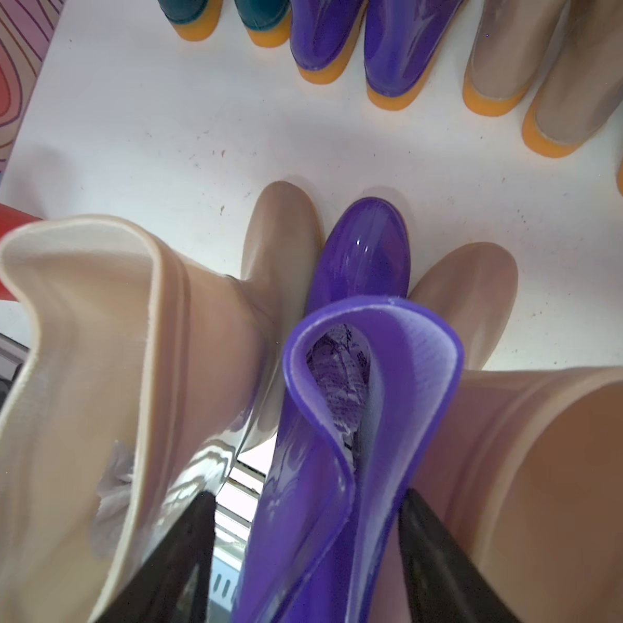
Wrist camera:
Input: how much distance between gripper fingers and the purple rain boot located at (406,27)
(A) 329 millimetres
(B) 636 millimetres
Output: A
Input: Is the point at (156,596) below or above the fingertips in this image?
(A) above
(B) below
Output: B
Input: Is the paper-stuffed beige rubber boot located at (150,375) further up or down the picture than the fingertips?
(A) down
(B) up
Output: B
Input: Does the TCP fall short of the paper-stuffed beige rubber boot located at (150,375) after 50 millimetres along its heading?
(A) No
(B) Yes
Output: A
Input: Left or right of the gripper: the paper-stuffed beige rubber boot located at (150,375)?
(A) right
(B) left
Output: B
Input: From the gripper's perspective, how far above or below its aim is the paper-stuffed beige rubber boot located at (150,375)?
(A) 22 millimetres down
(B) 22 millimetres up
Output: B
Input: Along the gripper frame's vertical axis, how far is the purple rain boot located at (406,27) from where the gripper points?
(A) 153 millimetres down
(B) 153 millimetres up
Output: B
